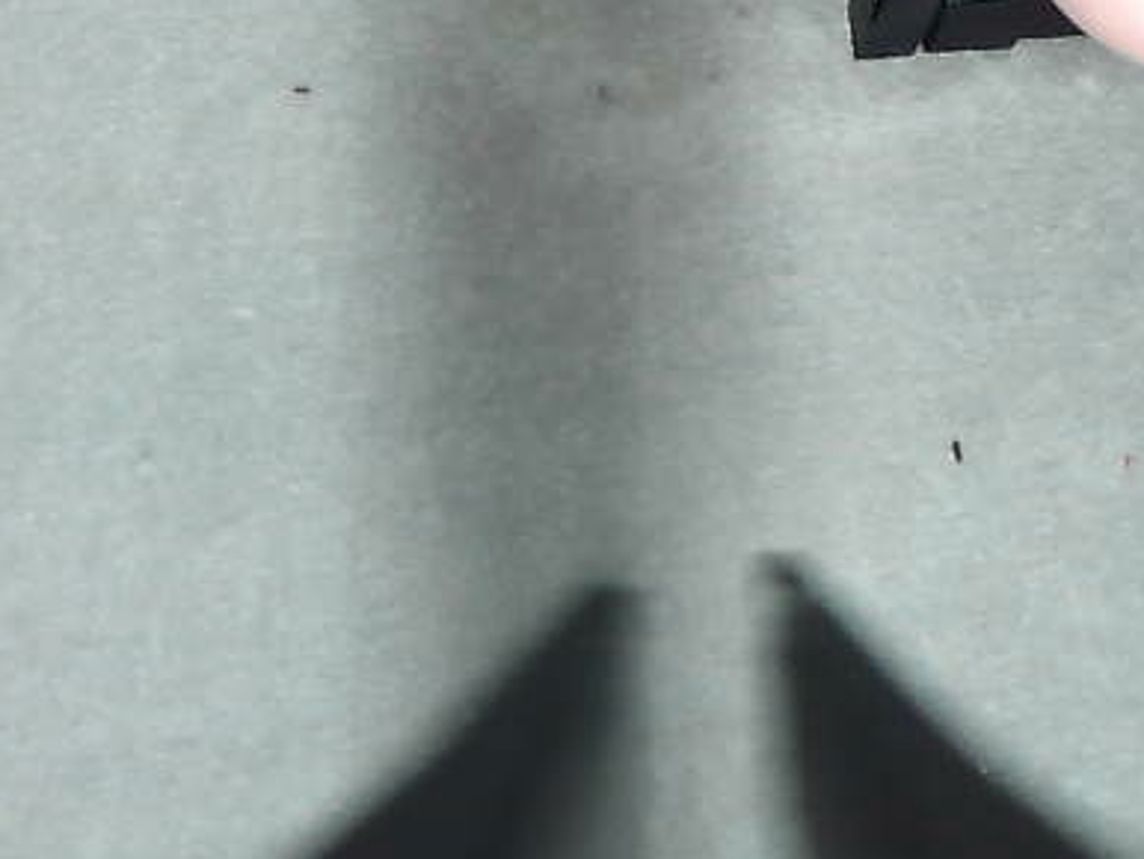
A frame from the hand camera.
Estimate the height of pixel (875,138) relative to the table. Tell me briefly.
Its height is 0.0 centimeters.

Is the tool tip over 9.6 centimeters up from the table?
Yes

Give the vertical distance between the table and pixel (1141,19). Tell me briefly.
Its height is 9.6 centimeters.

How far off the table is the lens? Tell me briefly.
It's 31.1 centimeters up.

